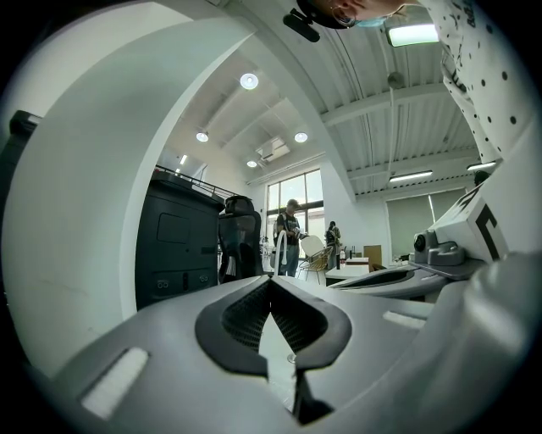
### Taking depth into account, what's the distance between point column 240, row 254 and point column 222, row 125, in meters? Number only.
5.96

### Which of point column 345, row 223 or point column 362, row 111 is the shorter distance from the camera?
point column 362, row 111

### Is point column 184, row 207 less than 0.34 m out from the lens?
Nope

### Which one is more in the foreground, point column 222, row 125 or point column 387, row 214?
point column 387, row 214

